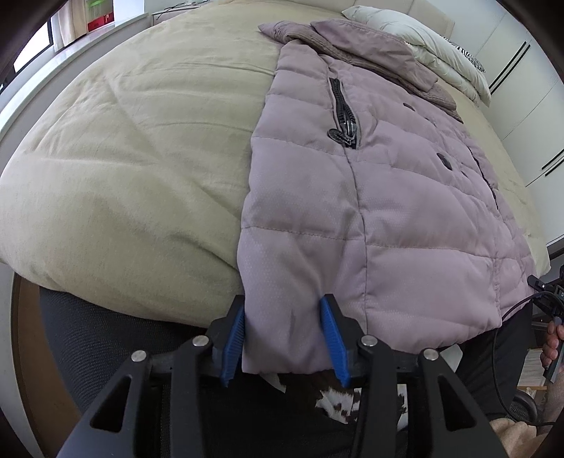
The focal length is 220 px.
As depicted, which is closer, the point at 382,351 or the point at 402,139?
the point at 382,351

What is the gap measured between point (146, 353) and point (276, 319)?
0.212 feet

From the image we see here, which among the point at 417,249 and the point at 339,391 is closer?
the point at 417,249

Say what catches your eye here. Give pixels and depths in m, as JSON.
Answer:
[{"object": "jacket", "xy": [387, 197], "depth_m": 0.142}]

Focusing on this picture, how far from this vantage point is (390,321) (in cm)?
11.7

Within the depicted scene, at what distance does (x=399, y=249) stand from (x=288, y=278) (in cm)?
8.2

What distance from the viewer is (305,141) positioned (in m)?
0.153

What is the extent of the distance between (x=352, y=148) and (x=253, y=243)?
0.393 ft

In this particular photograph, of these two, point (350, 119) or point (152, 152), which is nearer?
point (152, 152)

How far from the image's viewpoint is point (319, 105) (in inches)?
7.15

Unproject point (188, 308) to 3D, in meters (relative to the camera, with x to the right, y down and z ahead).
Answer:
(-0.053, 0.037, 0.109)

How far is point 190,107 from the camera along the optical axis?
0.163 metres

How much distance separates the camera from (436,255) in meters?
0.137

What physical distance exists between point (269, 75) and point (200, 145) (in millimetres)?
150

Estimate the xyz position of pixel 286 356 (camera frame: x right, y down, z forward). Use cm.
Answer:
(0.2, 5.9, 10.2)

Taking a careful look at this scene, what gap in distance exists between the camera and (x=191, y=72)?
0.185m

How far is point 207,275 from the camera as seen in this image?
115 mm

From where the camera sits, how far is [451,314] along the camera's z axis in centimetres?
12.2
